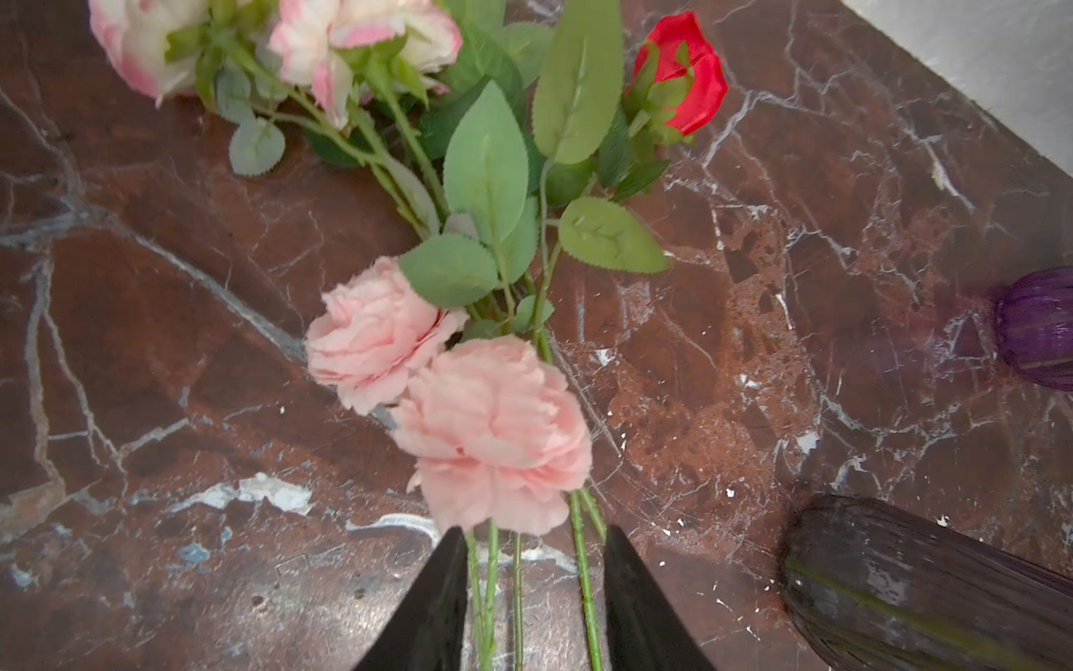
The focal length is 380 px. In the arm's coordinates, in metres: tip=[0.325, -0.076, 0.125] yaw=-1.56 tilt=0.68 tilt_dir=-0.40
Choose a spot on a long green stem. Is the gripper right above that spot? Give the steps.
Long green stem: at (583, 555)
Where the gripper would land: (501, 513)
Offset right in the picture ≈ 0.065 m
Offset up in the picture ≈ -0.049 m
Picture right, in the arm's axes = (cos(yaw), sin(yaw)) = (cos(-1.56), sin(-1.56)) = (0.011, -1.000)
Picture up, in the arm's axes = (-sin(yaw), cos(yaw)) = (1.000, 0.011)
Move = offset right × picture right + offset up × picture up = 0.065 × (0.011, -1.000) + (-0.049) × (1.000, 0.011) = (-0.048, -0.066) m
Goal = tip + move = (0.325, -0.076) + (-0.048, -0.066) = (0.277, -0.142) m
Length of the move = √((-0.048)² + (-0.066)²) = 0.082 m
Lined up (within 0.02 m)? 0.082 ≥ 0.02, so no
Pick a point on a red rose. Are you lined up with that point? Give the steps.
Red rose: at (676, 29)
Where the gripper would land: (501, 513)
Offset right in the picture ≈ 0.105 m
Offset up in the picture ≈ 0.226 m
Picture right, in the arm's axes = (cos(yaw), sin(yaw)) = (cos(-1.56), sin(-1.56)) = (0.011, -1.000)
Picture up, in the arm's axes = (-sin(yaw), cos(yaw)) = (1.000, 0.011)
Move = offset right × picture right + offset up × picture up = 0.105 × (0.011, -1.000) + 0.226 × (1.000, 0.011) = (0.227, -0.103) m
Goal = tip + move = (0.325, -0.076) + (0.227, -0.103) = (0.552, -0.179) m
Length of the move = √(0.227² + (-0.103)²) = 0.249 m
Lined up (within 0.02 m)? 0.249 ≥ 0.02, so no
